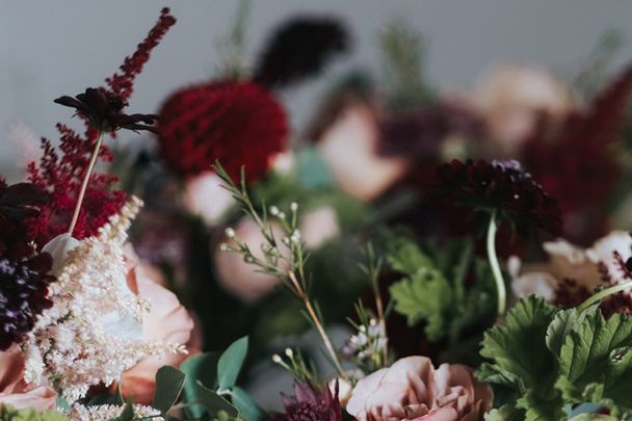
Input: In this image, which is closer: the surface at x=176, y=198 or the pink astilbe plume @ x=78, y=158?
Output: the pink astilbe plume @ x=78, y=158
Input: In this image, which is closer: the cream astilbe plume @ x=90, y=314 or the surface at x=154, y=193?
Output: the cream astilbe plume @ x=90, y=314
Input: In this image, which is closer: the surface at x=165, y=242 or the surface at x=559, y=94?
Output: the surface at x=165, y=242
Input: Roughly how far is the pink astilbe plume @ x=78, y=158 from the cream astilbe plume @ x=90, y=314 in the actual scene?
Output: around 0.087 metres
